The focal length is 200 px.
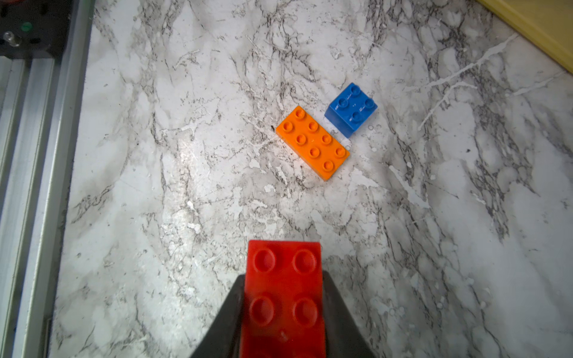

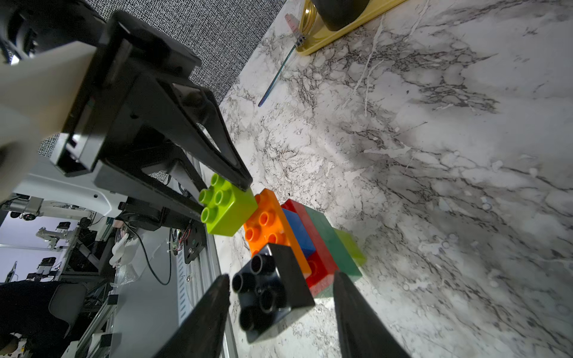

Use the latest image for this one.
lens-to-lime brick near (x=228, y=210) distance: 12.6 cm.
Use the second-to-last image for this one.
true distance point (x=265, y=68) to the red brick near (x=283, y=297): 19.0 cm.
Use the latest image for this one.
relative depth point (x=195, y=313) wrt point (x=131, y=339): -43.8 cm.
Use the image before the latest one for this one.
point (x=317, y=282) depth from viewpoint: 7.7 cm.
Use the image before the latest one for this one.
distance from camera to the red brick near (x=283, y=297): 7.6 cm.
